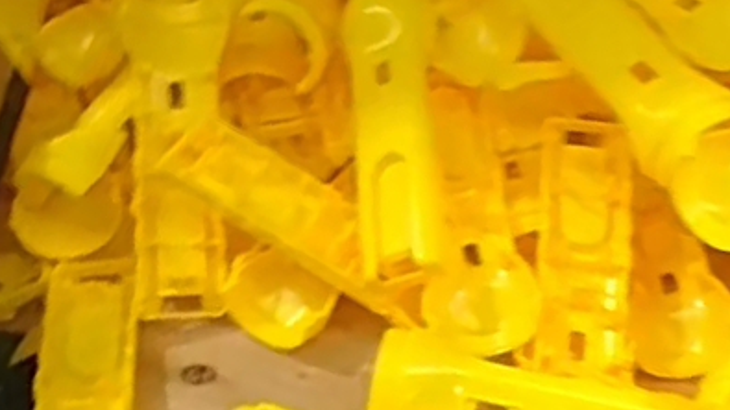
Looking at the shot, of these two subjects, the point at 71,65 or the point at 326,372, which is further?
the point at 71,65

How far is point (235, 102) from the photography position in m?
0.575

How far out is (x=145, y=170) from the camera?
514mm

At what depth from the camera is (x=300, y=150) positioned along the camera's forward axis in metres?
0.582

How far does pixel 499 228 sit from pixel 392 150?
64mm

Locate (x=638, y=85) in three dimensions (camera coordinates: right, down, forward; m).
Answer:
(0.123, -0.053, 0.467)

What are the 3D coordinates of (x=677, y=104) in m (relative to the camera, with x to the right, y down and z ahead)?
(0.135, -0.044, 0.451)

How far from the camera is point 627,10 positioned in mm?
500

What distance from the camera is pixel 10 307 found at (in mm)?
535

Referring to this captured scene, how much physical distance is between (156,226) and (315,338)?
0.094m

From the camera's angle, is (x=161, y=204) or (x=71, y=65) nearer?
(x=161, y=204)

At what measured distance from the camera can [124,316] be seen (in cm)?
50.6

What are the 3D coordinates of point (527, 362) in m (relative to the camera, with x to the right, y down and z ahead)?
(0.072, 0.070, 0.459)

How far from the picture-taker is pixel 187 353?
19.89 inches

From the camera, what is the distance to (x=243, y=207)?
498 mm

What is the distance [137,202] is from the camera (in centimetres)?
51.1

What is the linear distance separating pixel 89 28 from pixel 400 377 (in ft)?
0.914

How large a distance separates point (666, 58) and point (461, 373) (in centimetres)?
17.2

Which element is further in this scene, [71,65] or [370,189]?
[71,65]

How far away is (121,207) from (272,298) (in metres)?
0.089

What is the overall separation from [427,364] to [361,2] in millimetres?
208
